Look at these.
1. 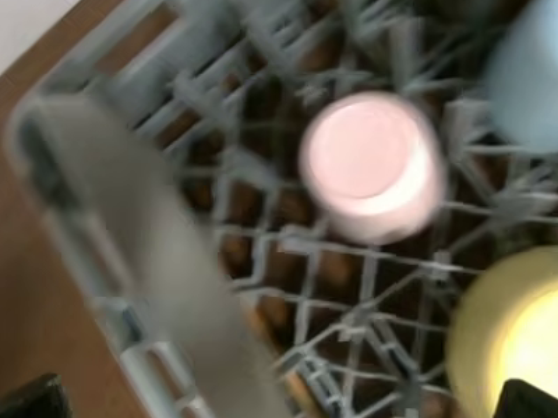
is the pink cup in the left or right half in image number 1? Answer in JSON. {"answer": "right"}
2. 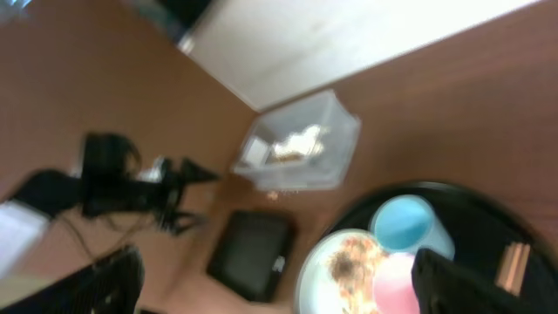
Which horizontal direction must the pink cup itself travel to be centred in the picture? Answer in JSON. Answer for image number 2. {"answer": "left"}
